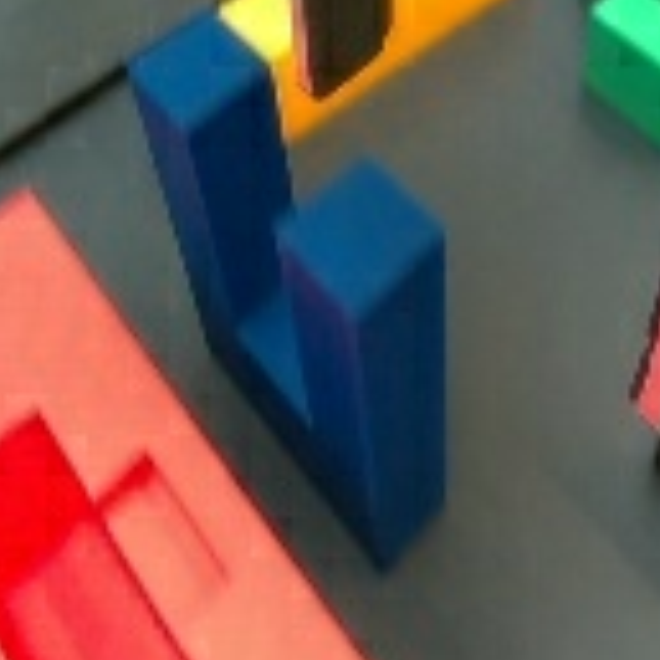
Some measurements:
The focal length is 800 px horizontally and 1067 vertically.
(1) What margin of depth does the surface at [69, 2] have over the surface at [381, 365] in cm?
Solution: 18.2 centimetres
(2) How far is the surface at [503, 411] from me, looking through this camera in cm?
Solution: 28.5 centimetres
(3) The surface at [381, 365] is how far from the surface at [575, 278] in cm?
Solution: 14.0 centimetres
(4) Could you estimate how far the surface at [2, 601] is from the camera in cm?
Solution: 26.4 centimetres
